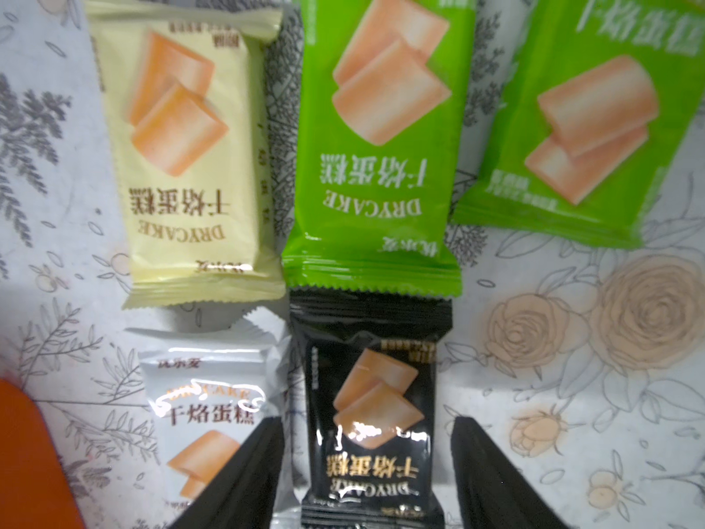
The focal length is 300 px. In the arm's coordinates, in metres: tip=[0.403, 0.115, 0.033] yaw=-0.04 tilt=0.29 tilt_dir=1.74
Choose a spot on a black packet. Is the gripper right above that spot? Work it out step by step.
Black packet: at (369, 380)
Where the gripper would land: (369, 426)
Error right in the image ≈ -0.001 m
Error up in the image ≈ 0.016 m
Image right, in the arm's axes = (cos(yaw), sin(yaw)) = (cos(-0.04), sin(-0.04)) = (0.999, -0.040)
Image up, in the arm's axes = (-sin(yaw), cos(yaw)) = (0.040, 0.999)
Move = error right × image right + error up × image up = -0.001 × (0.999, -0.040) + 0.016 × (0.040, 0.999) = (0.000, 0.016) m
Target = tip + move = (0.403, 0.115) + (0.000, 0.016) = (0.403, 0.131) m
Length of the move = √(0.000² + 0.016²) = 0.016 m
Lined up (within 0.02 m)? 0.016 < 0.02, so yes
